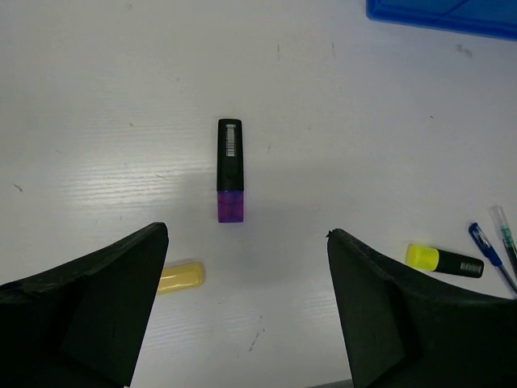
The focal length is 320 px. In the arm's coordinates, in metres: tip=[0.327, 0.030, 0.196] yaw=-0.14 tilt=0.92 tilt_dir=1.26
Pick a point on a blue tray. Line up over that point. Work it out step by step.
Blue tray: at (493, 18)
Going straight down, the gripper lands at: (217, 216)
Offset right in the image ≈ 0.310 m
Offset up in the image ≈ 0.225 m
Image right, in the arm's axes = (cos(yaw), sin(yaw)) = (cos(-0.14), sin(-0.14)) = (0.990, -0.140)
Image up, in the arm's axes = (-sin(yaw), cos(yaw)) = (0.140, 0.990)
Move = offset right × image right + offset up × image up = 0.310 × (0.990, -0.140) + 0.225 × (0.140, 0.990) = (0.338, 0.179) m
Target = tip + move = (0.327, 0.030) + (0.338, 0.179) = (0.665, 0.209) m
Distance to move = √(0.338² + 0.179²) = 0.382 m
Lined up before moving (within 0.02 m)? 0.382 ≥ 0.02, so no
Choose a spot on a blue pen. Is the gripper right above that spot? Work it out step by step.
Blue pen: at (481, 242)
Going straight down, the gripper lands at: (217, 216)
Offset right in the image ≈ 0.331 m
Offset up in the image ≈ -0.034 m
Image right, in the arm's axes = (cos(yaw), sin(yaw)) = (cos(-0.14), sin(-0.14)) = (0.990, -0.140)
Image up, in the arm's axes = (-sin(yaw), cos(yaw)) = (0.140, 0.990)
Move = offset right × image right + offset up × image up = 0.331 × (0.990, -0.140) + (-0.034) × (0.140, 0.990) = (0.323, -0.080) m
Target = tip + move = (0.327, 0.030) + (0.323, -0.080) = (0.650, -0.050) m
Distance to move = √(0.323² + (-0.080)²) = 0.333 m
Lined up (within 0.02 m)? 0.333 ≥ 0.02, so no
